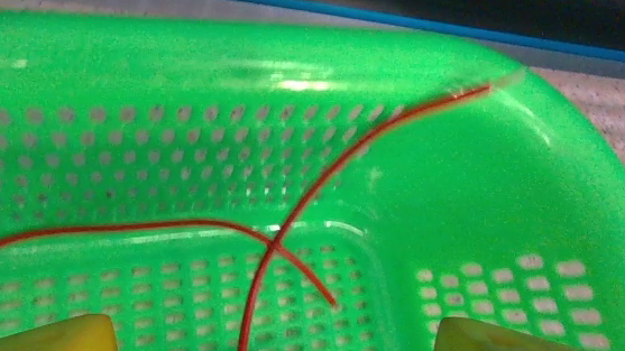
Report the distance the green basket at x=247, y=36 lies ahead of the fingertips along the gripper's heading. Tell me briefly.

1.8 inches from the fingertips.

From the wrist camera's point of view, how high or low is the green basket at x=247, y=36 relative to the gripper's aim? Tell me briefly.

Estimate: 2.2 inches up.

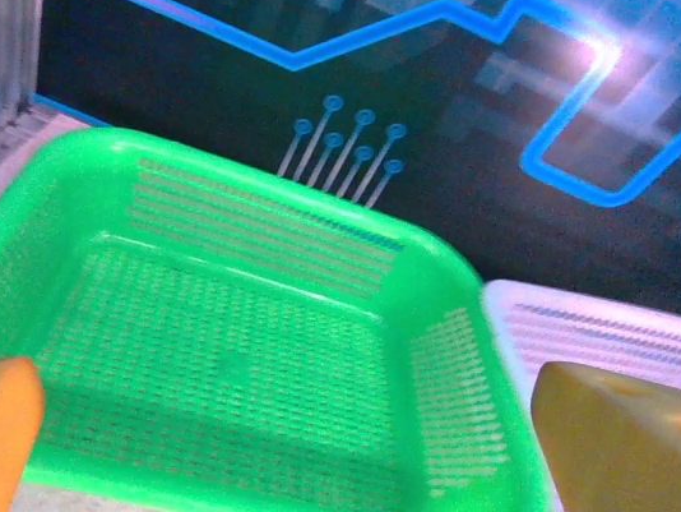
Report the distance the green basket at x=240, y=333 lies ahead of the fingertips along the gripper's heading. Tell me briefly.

9.9 inches from the fingertips.

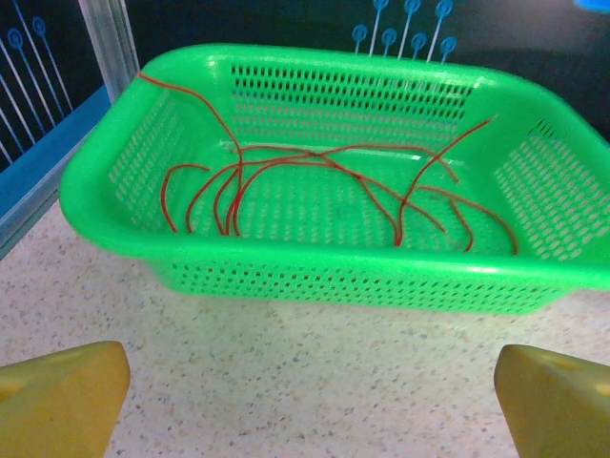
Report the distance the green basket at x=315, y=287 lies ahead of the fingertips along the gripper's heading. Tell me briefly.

5.0 inches from the fingertips.

